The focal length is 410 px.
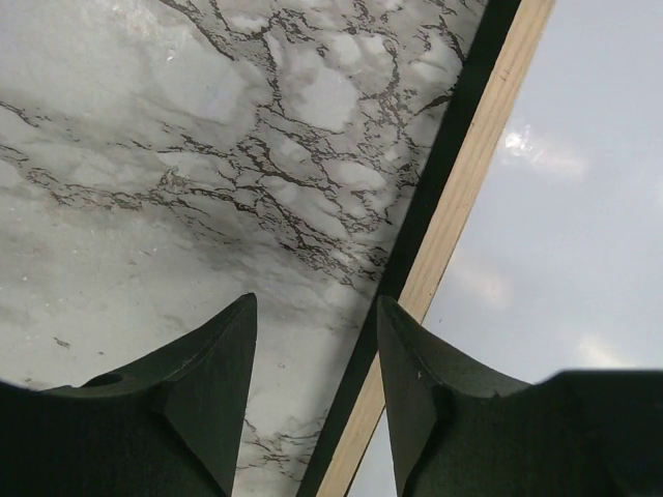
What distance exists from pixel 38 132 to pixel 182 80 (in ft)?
0.162

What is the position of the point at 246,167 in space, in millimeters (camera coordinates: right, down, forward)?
(-33, -32, 151)

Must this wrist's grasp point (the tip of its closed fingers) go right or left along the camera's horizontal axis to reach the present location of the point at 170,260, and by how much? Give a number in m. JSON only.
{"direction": "left", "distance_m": 0.057}

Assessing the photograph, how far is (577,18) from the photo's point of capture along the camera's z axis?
0.158 metres

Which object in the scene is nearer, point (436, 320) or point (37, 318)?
point (37, 318)

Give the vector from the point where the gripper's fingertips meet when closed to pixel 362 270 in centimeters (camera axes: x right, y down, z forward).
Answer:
(1.9, -1.1, 3.1)

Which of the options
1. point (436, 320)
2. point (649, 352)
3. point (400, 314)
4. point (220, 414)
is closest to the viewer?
point (220, 414)

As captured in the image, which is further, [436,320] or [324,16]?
[436,320]

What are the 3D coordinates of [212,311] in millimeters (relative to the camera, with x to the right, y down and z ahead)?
(-51, 24, 171)

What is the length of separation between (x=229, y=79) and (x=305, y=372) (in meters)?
0.132

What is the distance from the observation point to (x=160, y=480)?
70mm

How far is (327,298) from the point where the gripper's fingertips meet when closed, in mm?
33

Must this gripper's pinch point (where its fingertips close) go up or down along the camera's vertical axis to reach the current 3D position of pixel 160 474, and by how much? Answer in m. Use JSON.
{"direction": "down", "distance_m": 0.019}

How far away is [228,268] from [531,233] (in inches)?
5.61

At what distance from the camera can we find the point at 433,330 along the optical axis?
204 mm

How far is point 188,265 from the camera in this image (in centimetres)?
16.0

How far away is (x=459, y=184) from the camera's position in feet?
0.496

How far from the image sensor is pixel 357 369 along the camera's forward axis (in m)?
0.191

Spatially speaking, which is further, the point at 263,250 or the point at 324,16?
the point at 263,250

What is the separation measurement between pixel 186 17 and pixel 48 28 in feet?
0.133

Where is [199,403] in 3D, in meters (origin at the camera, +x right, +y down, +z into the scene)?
(-0.029, 0.032, 0.086)

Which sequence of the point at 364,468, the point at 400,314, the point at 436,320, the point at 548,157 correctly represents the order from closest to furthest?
the point at 400,314 → the point at 548,157 → the point at 436,320 → the point at 364,468

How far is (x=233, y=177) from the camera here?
0.496ft

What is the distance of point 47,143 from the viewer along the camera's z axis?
0.434ft

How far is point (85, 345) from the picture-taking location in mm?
163

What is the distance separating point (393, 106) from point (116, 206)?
10.9cm

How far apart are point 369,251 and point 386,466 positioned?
0.141 meters
